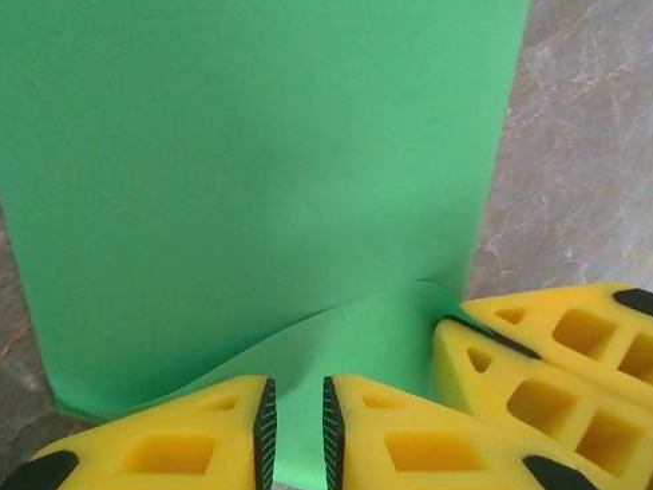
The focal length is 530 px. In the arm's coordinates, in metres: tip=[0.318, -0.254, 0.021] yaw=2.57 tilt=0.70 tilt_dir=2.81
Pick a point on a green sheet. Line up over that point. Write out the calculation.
Green sheet: at (240, 82)
Going straight down, the gripper lands at: (272, 377)
Error right in the picture ~ -0.004 m
Error up in the picture ~ 0.054 m
Picture right, in the arm's axes = (cos(yaw), sin(yaw)) = (cos(2.57), sin(2.57)) = (-0.841, 0.541)
Picture up, in the arm's axes = (-sin(yaw), cos(yaw)) = (-0.541, -0.841)
Move = error right * picture right + error up * picture up = -0.004 * (-0.841, 0.541) + 0.054 * (-0.541, -0.841) = (-0.026, -0.048) m
Target = tip + move = (0.318, -0.254) + (-0.026, -0.048) = (0.292, -0.302) m
Distance to move = sqrt((-0.026)**2 + (-0.048)**2) = 0.055 m
Lined up before moving (within 0.02 m)? 0.055 >= 0.02, so no
